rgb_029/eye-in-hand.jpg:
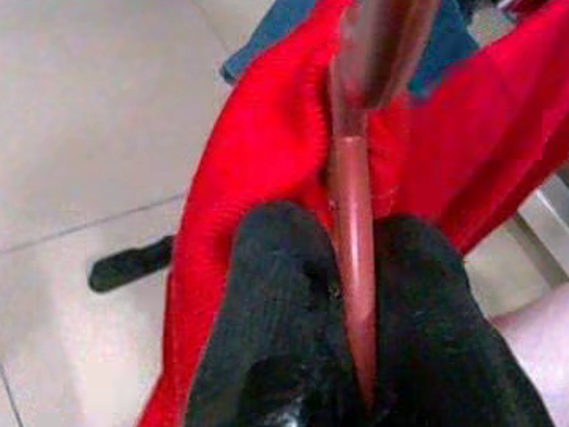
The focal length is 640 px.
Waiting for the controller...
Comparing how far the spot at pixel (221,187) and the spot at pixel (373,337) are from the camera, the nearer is the spot at pixel (373,337).
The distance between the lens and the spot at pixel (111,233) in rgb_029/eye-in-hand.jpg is 959 millimetres.
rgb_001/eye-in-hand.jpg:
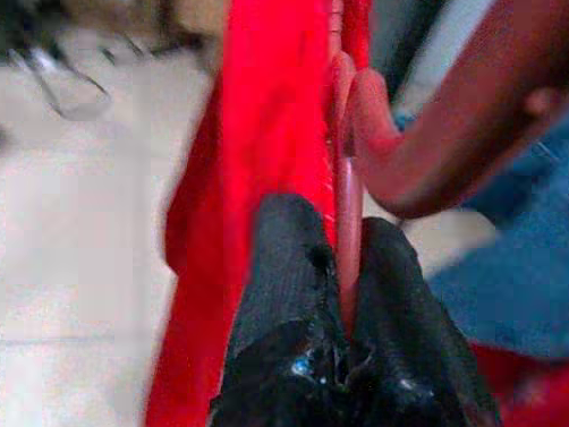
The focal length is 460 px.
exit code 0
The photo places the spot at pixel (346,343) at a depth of 62 millimetres.
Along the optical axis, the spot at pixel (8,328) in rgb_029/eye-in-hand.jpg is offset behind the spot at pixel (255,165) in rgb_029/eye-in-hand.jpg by 751 millimetres.
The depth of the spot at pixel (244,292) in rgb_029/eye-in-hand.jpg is 70 millimetres.
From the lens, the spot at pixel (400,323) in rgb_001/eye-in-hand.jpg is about 62 millimetres away.
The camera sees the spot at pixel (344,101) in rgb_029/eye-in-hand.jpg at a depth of 85 millimetres.
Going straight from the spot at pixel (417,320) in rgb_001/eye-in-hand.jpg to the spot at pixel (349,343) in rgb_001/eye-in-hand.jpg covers 10 millimetres.
